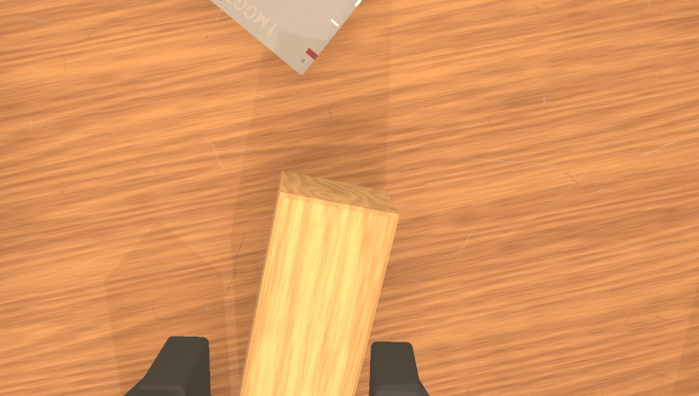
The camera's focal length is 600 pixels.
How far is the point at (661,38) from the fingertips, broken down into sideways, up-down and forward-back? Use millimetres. right by 132, then up by 67, then forward by 135
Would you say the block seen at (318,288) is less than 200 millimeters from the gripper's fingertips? Yes
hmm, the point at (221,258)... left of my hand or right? left
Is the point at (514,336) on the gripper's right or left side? right
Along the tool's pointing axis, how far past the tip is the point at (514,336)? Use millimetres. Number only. 133
